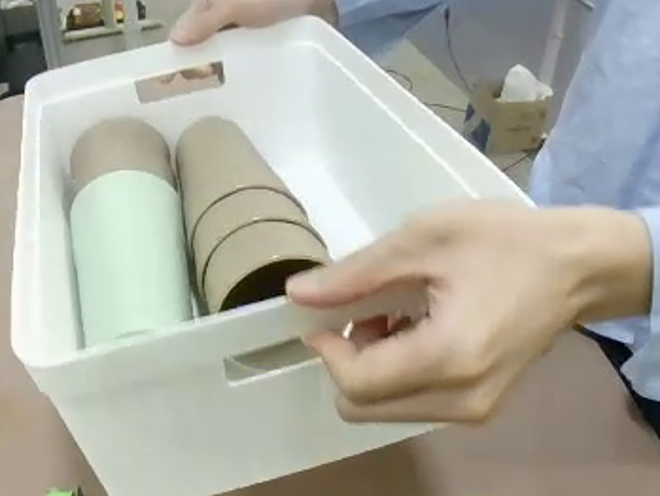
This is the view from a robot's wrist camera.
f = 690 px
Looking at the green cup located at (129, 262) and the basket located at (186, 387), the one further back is the green cup.
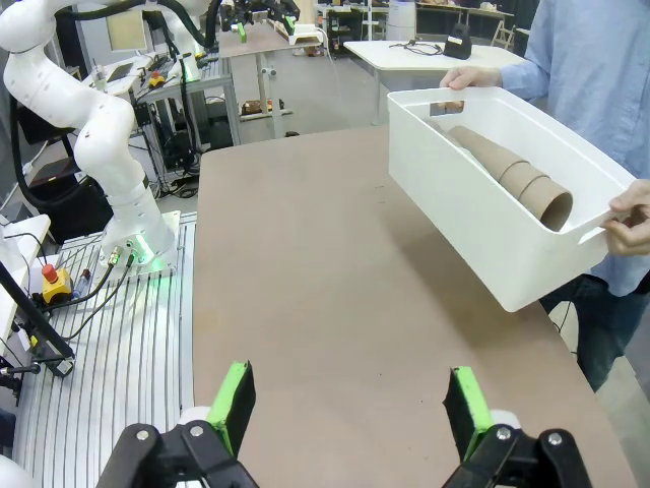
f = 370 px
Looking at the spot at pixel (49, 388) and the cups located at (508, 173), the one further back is the spot at pixel (49, 388).
